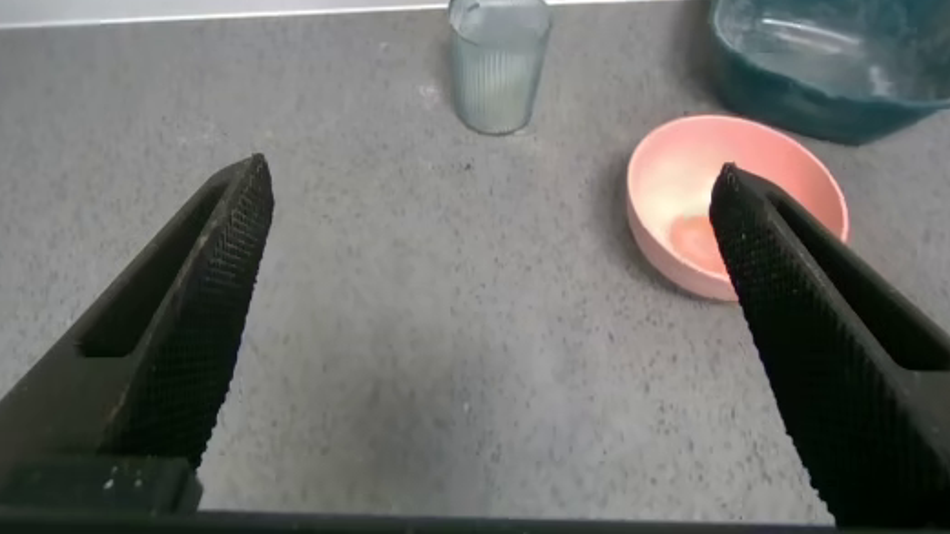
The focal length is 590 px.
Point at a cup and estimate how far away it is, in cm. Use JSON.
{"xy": [498, 57], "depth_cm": 46.5}
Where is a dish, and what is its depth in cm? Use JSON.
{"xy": [943, 51], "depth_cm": 50.8}
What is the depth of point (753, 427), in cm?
38.4
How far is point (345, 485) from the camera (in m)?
0.372
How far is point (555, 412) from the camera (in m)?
0.395
